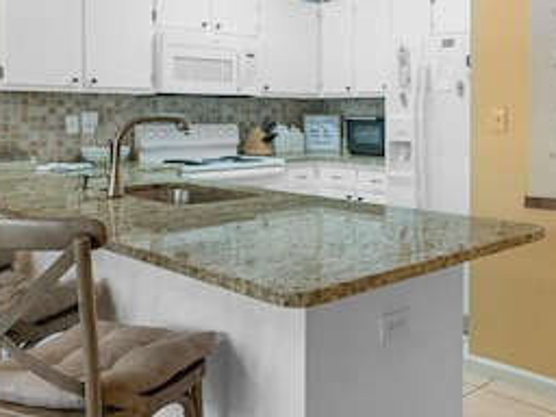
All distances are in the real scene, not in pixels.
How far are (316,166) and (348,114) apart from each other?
0.86 m

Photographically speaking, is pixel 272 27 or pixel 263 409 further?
pixel 272 27

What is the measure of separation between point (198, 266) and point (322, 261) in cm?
26

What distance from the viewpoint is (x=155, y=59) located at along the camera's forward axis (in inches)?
170

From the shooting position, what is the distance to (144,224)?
1934mm

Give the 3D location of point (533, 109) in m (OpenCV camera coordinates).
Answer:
(1.12, -0.43, 2.67)

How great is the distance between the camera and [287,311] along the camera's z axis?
1565 millimetres

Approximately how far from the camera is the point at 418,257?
1418 mm

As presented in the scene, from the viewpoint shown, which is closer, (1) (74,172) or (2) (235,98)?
(1) (74,172)

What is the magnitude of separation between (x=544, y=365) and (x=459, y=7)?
91.6 inches

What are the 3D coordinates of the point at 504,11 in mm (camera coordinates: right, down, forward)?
(1028, -891, 2744)

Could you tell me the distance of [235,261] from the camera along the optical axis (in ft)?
4.79

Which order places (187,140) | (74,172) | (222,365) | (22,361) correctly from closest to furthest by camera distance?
(22,361) < (222,365) < (74,172) < (187,140)

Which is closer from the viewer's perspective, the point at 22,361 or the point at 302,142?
the point at 22,361

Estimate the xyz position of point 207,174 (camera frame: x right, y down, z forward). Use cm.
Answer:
(-43, -24, 439)

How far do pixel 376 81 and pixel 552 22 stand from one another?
223cm

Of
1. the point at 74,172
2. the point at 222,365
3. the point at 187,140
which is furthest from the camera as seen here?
the point at 187,140

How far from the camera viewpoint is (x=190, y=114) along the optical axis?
4.90 m

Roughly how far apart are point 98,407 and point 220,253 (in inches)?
15.1

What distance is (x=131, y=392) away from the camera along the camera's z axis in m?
1.52

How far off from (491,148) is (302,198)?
1.04 metres

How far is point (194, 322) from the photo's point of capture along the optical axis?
1.87m

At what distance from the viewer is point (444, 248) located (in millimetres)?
1491
